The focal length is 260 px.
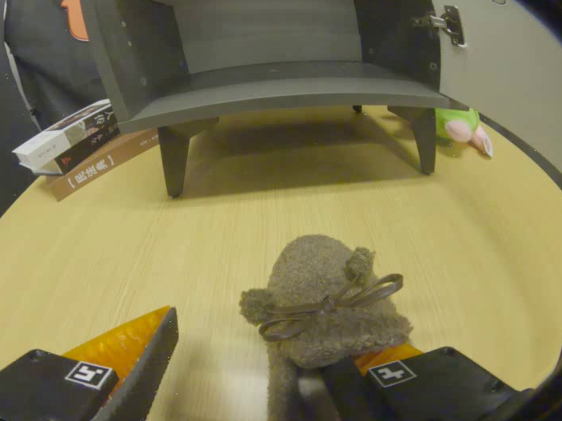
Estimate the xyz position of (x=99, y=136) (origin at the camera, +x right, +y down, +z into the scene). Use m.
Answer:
(-0.313, -0.157, 0.365)

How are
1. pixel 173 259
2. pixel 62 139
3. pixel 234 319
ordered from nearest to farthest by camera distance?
pixel 234 319
pixel 173 259
pixel 62 139

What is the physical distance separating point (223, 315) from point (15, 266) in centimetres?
30.7

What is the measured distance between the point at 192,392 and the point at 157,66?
384mm

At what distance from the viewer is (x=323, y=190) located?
0.310 meters

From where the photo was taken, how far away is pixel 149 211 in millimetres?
291

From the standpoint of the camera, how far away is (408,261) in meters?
0.214

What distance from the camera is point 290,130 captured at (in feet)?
1.494

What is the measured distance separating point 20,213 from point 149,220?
1.105 ft

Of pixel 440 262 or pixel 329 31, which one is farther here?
pixel 329 31

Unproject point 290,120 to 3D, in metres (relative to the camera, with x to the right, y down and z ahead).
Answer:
(0.025, -0.206, 0.497)

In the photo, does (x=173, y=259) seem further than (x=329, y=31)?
No

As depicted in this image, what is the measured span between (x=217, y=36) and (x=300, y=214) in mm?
393

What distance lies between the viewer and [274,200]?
0.979 ft

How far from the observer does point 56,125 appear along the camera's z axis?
0.343 metres

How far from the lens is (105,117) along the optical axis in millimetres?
364

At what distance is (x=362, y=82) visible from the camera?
247 millimetres

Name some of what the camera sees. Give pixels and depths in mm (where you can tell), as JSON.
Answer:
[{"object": "grey shoe cabinet", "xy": [277, 92], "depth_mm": 220}, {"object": "fuzzy grey-brown shoe", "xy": [320, 299]}, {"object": "metal hinge", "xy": [446, 23]}]
